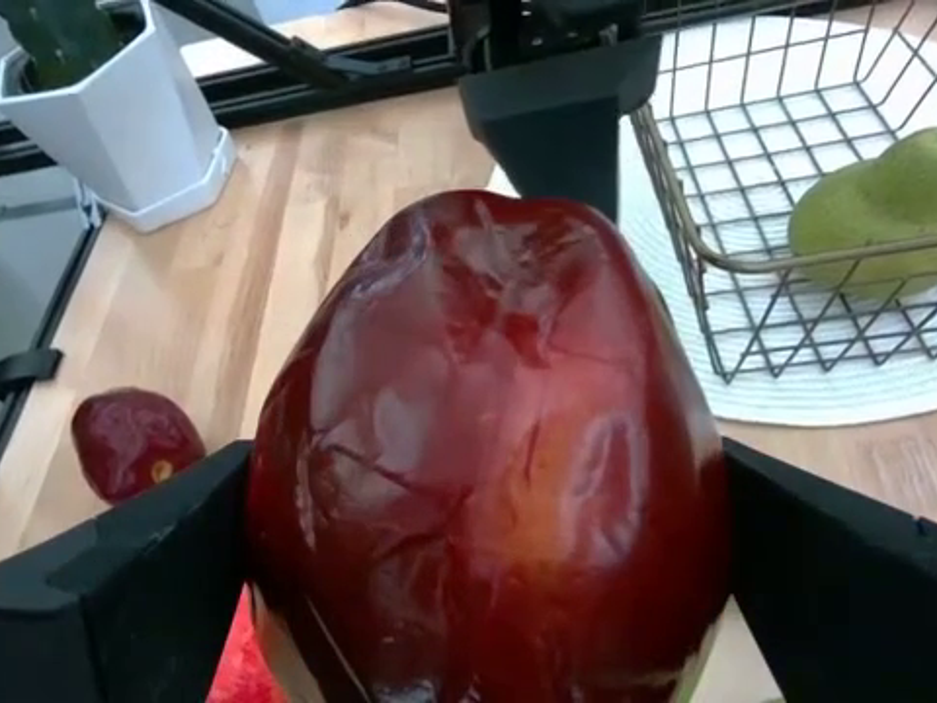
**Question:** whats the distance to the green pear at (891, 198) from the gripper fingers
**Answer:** 12.3 inches

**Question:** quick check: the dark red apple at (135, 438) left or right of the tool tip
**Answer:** Left

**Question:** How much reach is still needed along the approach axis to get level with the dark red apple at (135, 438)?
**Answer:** 8.4 inches

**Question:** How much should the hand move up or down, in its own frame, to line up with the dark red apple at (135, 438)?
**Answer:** 4.3 inches down

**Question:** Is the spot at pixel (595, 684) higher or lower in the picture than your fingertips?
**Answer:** Lower

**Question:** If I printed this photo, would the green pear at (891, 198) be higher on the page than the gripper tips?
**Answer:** Yes

